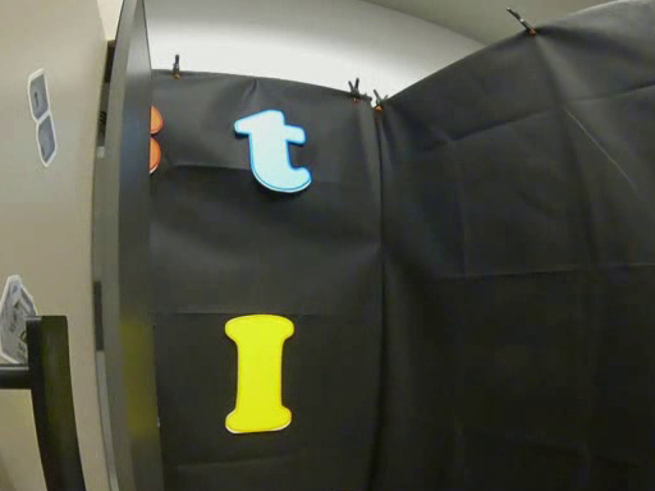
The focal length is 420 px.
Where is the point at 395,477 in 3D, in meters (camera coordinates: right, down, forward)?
(0.245, 0.740, 1.016)

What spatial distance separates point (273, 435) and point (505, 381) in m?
0.62

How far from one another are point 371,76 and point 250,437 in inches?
57.13

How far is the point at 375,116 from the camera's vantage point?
1.34 meters

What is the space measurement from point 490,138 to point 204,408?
1.03 meters

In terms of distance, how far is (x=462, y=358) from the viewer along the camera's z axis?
3.029 feet

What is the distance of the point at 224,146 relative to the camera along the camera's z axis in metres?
1.09

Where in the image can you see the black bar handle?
(47, 418)

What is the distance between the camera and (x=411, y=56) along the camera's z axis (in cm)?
165.5

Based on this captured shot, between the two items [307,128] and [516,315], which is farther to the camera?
[307,128]

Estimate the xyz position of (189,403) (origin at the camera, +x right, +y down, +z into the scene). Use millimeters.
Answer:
(-330, 440, 895)

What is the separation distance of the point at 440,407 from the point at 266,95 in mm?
1115

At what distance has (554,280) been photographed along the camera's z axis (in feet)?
2.44

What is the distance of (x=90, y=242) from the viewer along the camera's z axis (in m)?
0.30

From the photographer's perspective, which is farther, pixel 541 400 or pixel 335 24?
pixel 335 24

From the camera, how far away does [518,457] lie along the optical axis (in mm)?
717

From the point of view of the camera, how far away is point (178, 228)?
0.98m

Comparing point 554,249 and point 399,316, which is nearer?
point 554,249
